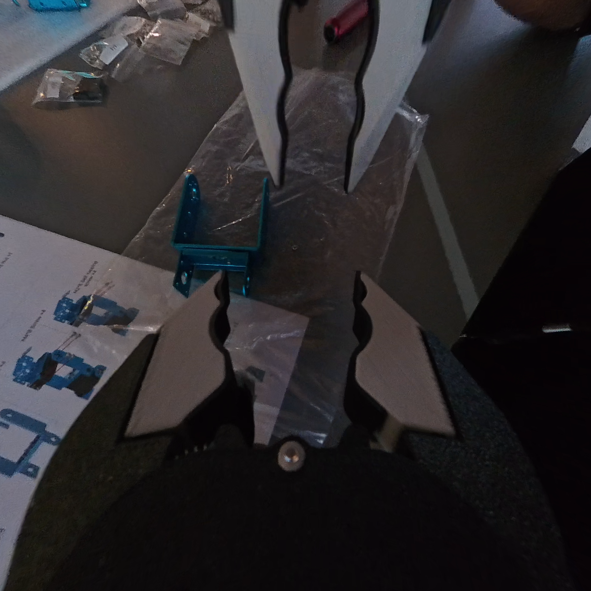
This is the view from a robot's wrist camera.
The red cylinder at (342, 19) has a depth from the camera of 252 mm.
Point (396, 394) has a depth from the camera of 68 mm.
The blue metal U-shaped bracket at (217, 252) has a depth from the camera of 157 mm.
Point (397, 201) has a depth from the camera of 202 mm.
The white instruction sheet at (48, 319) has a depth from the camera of 163 mm.
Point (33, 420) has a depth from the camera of 144 mm.
